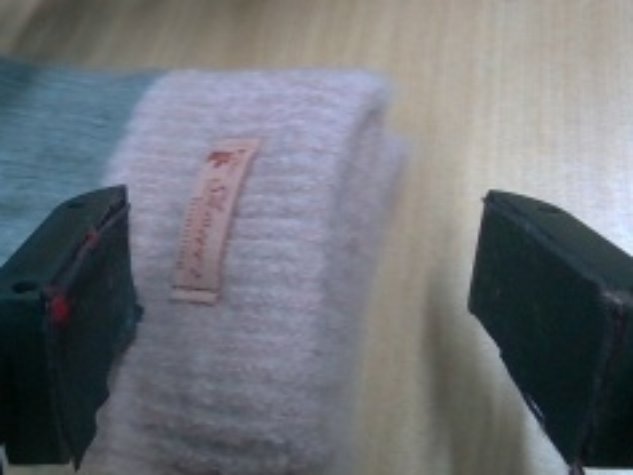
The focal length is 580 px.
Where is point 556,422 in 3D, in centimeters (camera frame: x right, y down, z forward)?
(3.0, 2.4, 7.9)

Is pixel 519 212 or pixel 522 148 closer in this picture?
pixel 519 212

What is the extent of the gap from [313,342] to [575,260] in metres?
0.04

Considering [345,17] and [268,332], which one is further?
[345,17]

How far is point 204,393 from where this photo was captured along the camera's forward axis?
8.7cm

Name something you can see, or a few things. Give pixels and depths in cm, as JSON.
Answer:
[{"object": "pink cuff", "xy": [260, 278], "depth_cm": 9.2}]

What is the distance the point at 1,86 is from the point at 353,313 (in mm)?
120

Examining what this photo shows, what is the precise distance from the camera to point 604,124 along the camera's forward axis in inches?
5.39

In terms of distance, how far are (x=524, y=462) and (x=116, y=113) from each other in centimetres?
12.2

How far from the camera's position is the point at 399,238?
132 mm

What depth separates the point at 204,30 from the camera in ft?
0.57

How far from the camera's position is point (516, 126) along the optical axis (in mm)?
140

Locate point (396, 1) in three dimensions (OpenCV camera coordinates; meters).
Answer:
(0.022, -0.067, 0.166)

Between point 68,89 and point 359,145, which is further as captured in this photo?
point 68,89

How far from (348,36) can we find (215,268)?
0.315 ft

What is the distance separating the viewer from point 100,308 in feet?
0.25

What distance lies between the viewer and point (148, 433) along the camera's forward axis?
90mm

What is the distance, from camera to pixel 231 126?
110 millimetres
